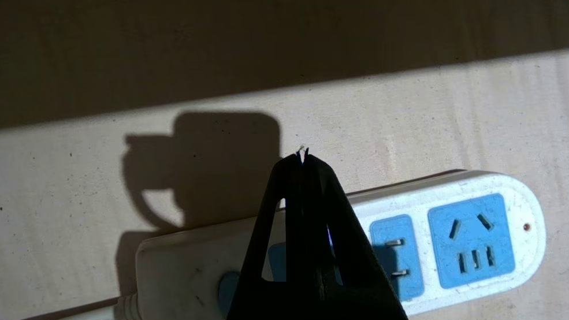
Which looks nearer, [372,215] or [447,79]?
[372,215]

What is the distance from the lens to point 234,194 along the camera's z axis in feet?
0.56

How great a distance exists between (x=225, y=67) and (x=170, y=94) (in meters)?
0.03

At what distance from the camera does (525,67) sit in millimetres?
193

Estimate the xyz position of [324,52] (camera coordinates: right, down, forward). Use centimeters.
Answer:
(1.9, -5.0, 18.2)

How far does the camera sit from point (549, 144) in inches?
7.60

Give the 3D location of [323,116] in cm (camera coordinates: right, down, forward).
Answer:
(1.8, -2.0, 18.0)

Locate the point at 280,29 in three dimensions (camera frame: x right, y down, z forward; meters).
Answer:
(-0.002, -0.061, 0.181)

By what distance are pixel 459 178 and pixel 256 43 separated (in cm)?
10.9

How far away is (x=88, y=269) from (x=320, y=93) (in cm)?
13.4

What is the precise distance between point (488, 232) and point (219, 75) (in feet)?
0.45

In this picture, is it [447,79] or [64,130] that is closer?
[64,130]

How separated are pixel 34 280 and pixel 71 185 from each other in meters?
0.05

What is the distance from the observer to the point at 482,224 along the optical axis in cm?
16.0

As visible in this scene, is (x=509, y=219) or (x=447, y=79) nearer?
(x=509, y=219)

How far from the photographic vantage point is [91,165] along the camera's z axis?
16.6 cm

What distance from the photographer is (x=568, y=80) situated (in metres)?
0.20

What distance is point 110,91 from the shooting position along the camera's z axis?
0.17m

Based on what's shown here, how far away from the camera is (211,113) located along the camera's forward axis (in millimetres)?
174

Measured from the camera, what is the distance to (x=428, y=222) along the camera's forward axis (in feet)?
0.52

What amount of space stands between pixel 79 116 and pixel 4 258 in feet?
0.23
